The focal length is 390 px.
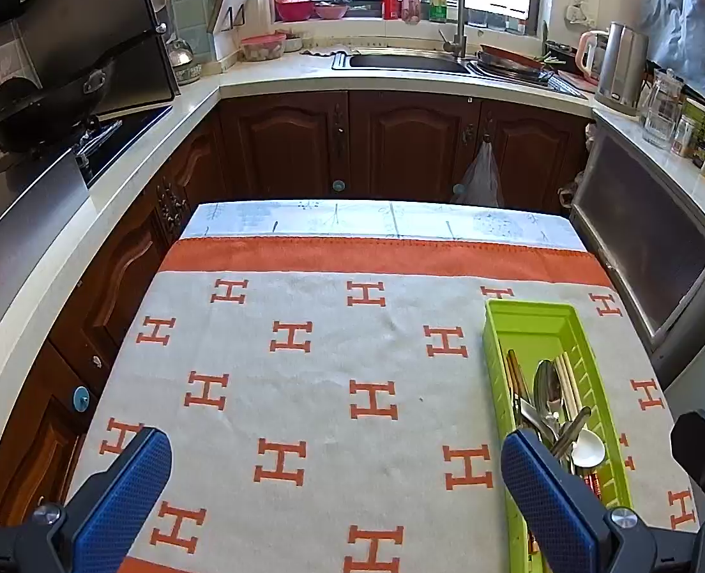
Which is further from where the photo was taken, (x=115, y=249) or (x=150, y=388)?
(x=115, y=249)

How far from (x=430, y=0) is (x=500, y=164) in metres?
0.74

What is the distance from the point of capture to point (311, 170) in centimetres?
110.6

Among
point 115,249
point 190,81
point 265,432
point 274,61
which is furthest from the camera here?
point 274,61

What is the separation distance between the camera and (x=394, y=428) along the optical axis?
354 mm

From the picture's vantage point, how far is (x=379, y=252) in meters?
0.54

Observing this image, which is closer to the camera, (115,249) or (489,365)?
(489,365)

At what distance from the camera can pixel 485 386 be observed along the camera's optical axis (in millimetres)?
387

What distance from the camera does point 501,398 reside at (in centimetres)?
34.7

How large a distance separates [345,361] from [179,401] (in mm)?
183

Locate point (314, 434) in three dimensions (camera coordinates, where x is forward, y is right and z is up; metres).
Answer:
(0.349, -0.035, -0.138)

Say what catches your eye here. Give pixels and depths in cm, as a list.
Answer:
- cabinet [654, 264]: 71.9 cm
- sink [411, 60]: 115.1 cm
- wok [66, 98]: 53.0 cm

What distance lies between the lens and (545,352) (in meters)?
0.41

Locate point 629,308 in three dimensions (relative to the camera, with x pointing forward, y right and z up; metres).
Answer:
(0.793, 0.685, -0.038)

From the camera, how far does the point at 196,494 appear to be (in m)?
0.30

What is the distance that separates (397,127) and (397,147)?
6.1 cm

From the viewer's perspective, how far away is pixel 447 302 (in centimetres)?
47.4

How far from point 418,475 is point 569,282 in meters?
0.36
